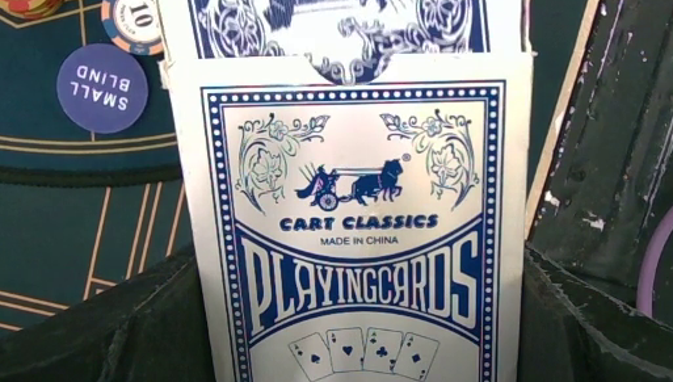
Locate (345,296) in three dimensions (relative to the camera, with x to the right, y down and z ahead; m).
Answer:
(0.002, 0.020, 0.111)

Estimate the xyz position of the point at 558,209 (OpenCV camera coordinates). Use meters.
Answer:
(0.129, 0.011, 0.317)

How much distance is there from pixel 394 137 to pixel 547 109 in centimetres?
23.7

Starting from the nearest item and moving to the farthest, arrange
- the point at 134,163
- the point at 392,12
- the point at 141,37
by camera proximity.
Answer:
1. the point at 392,12
2. the point at 141,37
3. the point at 134,163

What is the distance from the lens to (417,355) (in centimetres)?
11.4

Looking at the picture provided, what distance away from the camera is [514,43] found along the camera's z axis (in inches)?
3.68

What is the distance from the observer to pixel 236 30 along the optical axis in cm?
9.8

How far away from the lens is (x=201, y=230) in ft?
0.36

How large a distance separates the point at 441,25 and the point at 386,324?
0.190 ft

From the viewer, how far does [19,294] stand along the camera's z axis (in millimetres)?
342

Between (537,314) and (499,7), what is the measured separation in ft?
0.17

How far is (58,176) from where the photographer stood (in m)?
0.32

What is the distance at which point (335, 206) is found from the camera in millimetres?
105

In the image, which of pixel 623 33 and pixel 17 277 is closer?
pixel 623 33

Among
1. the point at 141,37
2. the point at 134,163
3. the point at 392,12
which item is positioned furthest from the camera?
the point at 134,163

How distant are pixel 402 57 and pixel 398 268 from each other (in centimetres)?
4.0

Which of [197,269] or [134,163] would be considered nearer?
[197,269]

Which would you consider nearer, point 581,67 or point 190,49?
point 190,49

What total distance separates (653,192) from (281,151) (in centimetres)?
28.4

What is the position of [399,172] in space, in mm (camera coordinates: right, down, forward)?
(12, -3, 102)

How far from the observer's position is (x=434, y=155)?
0.10 meters

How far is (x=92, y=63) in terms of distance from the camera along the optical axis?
0.30 m
